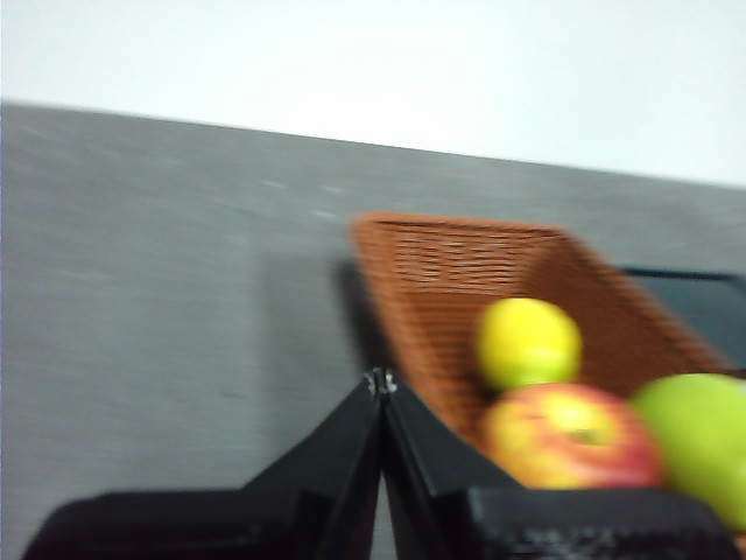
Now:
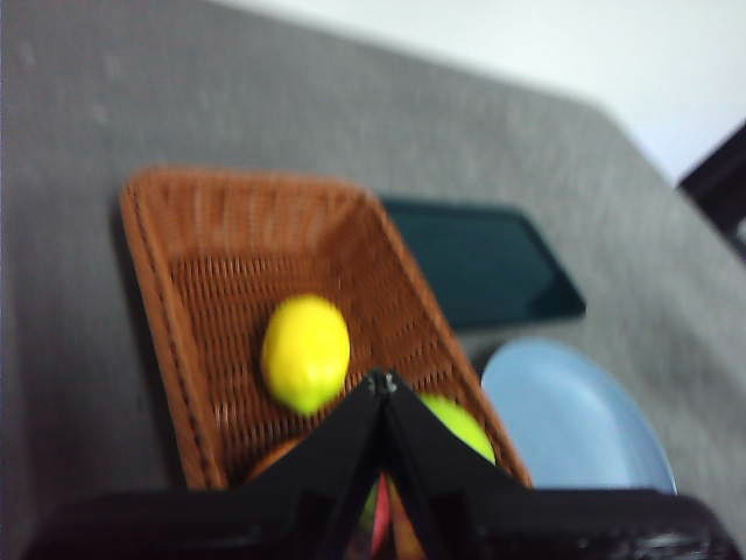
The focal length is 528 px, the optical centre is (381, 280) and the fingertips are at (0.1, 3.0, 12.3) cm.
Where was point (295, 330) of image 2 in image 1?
[506, 318]
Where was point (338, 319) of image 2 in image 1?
[551, 315]
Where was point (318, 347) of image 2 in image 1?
[534, 331]
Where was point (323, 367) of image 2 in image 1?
[543, 345]
